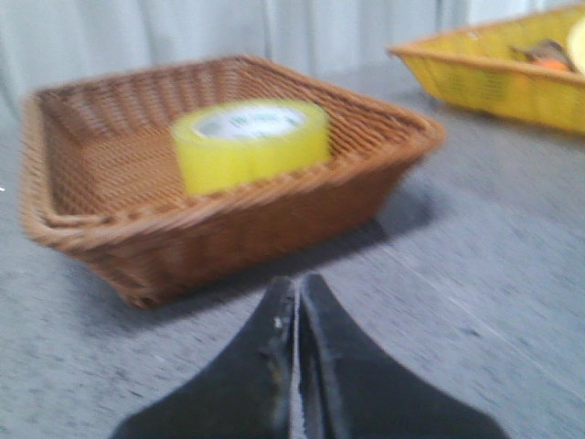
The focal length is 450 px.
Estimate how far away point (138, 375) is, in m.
0.207
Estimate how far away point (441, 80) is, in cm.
48.8
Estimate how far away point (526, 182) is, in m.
0.353
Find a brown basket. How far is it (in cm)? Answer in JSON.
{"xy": [275, 206], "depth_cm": 22.6}
